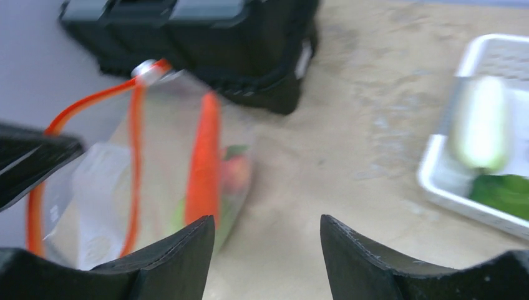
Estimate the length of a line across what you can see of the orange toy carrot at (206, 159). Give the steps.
Physical size ≈ 3.1 cm
Edge pixels: (191, 159), (220, 160)
Apparent size = √((220 - 191)² + (160 - 159)²) = 29 px
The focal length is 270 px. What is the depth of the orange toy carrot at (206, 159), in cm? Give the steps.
Distance from the camera = focal length · physical size / apparent size = 270 · 3.1 / 29 = 28.9 cm
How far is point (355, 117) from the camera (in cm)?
43.1
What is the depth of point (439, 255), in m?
0.329
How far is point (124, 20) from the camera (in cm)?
37.9
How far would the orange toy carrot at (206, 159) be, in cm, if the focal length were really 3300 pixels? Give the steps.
Distance from the camera = focal length · physical size / apparent size = 3300 · 3.1 / 29 = 352.8 cm
